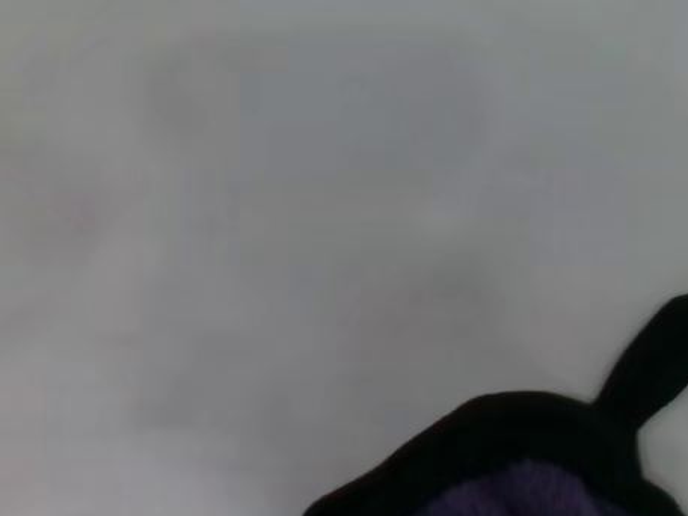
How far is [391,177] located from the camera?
265 millimetres

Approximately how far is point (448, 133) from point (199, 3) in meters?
0.09

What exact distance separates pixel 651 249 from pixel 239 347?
0.12 meters

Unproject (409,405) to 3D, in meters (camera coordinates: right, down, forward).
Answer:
(0.018, 0.041, 0.252)

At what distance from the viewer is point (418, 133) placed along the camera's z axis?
0.27 metres

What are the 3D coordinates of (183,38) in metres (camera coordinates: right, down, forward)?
(-0.048, -0.066, 0.275)

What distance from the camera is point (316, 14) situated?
276mm

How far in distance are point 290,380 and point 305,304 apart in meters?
0.02

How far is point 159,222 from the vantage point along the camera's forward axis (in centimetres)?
26.3

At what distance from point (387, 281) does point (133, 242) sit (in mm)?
73

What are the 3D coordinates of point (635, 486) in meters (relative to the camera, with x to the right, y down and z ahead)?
(0.076, 0.060, 0.241)

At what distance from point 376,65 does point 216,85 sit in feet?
0.16

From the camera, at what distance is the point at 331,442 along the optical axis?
0.817ft

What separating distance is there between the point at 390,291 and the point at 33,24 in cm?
13.4

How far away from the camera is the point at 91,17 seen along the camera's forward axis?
0.28 m

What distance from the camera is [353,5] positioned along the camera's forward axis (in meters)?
0.28

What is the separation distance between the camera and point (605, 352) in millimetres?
253

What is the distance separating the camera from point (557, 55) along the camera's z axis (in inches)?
10.70
